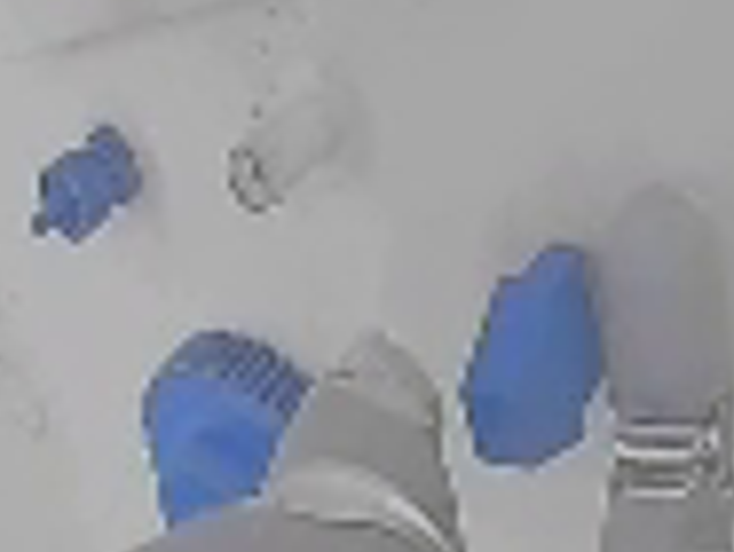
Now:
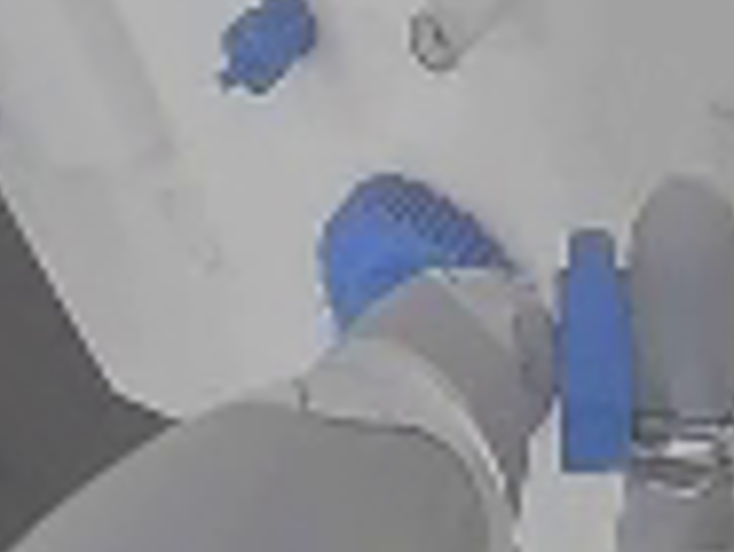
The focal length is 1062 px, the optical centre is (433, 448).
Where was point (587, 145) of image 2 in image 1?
[417, 290]
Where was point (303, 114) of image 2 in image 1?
[123, 264]
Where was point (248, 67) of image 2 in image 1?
[65, 212]
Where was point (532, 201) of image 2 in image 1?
[358, 351]
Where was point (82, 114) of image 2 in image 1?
out of view
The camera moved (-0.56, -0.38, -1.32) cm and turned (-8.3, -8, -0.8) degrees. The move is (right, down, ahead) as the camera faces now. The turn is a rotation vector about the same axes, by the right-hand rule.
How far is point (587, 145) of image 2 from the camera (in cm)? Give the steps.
In image 1: (417, 290)
Lens distortion: too large to triangulate
Estimated depth ≈ 18.7 cm
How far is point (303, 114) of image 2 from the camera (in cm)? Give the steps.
In image 1: (123, 264)
Lens distortion: too large to triangulate
Estimated depth ≈ 23.8 cm
